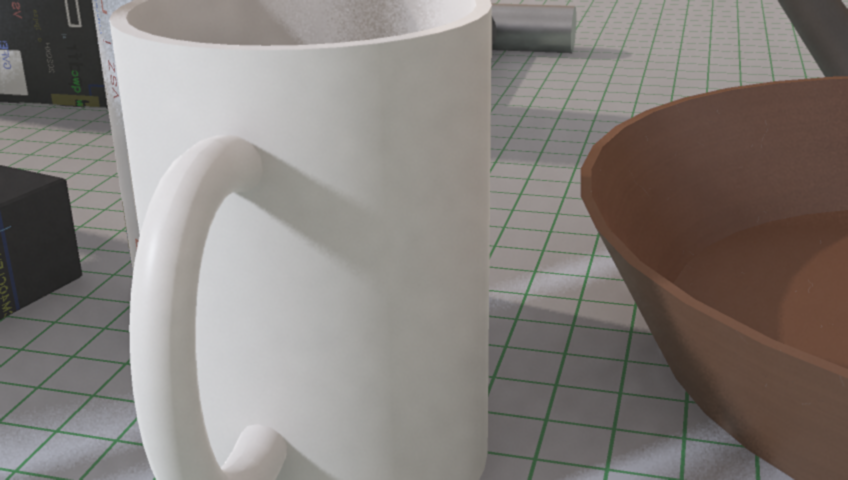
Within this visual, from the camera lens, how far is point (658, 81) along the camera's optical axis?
0.537m

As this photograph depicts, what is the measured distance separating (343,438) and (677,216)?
0.167 meters

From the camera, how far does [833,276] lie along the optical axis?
315 mm

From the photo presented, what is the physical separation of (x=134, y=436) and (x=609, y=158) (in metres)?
0.155

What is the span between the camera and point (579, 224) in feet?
1.199

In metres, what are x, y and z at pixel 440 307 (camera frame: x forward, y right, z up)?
(0.200, 0.003, -0.013)

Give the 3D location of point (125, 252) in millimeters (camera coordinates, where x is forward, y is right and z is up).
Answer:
(350, -102, -4)

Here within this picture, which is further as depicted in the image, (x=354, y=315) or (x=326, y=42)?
(x=326, y=42)

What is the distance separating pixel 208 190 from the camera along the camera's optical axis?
0.159 m

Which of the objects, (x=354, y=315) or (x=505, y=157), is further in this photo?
(x=505, y=157)

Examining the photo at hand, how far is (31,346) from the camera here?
29.2cm

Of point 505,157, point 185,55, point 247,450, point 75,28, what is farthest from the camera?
point 75,28

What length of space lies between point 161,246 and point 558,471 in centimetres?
11.9

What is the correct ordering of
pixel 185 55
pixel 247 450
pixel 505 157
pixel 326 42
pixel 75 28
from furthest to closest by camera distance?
pixel 75 28, pixel 505 157, pixel 326 42, pixel 247 450, pixel 185 55

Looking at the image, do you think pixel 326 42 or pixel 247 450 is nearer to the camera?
pixel 247 450

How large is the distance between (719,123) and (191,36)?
0.651 feet

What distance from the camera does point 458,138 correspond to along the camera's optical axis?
0.625ft

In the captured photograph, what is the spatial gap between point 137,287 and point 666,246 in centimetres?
20.1

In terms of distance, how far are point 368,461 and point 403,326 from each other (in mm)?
30

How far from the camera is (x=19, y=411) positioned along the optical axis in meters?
0.261

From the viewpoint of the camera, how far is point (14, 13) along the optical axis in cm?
49.9

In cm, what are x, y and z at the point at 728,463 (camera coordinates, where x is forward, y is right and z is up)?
(23.6, 7.0, -5.1)

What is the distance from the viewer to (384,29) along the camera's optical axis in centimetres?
23.5
